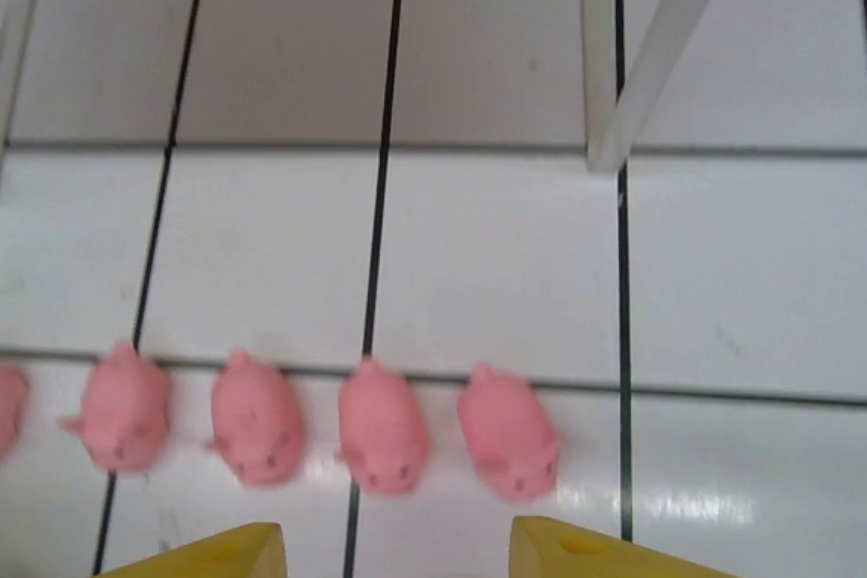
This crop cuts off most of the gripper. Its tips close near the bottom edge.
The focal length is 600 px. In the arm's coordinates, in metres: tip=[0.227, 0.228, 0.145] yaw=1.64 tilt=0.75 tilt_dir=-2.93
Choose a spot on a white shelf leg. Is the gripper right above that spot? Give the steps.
White shelf leg: at (613, 124)
Spot straight below the gripper: (441, 521)
Gap right in the picture ~ 0.070 m
Gap up in the picture ~ 0.141 m
Picture right, in the arm's axes = (cos(yaw), sin(yaw)) = (cos(1.64), sin(1.64)) = (-0.069, 0.998)
Picture up, in the arm's axes = (-sin(yaw), cos(yaw)) = (-0.998, -0.069)
Move = gap right * picture right + gap up * picture up = 0.070 * (-0.069, 0.998) + 0.141 * (-0.998, -0.069) = (-0.146, 0.060) m
New position = tip + move = (0.227, 0.228) + (-0.146, 0.060) = (0.081, 0.288) m
Distance to move = sqrt((-0.146)**2 + 0.060**2) = 0.158 m
Lined up (within 0.02 m)? 0.158 >= 0.02, so no
